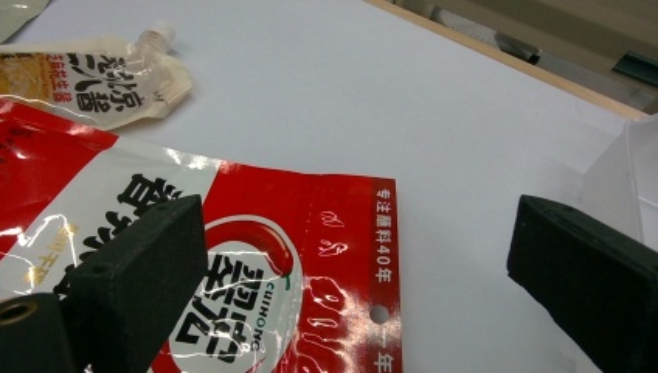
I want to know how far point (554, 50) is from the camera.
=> 117.7 cm
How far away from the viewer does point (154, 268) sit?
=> 6.6 cm
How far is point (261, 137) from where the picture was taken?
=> 21.8 cm
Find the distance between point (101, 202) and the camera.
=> 15.5 cm
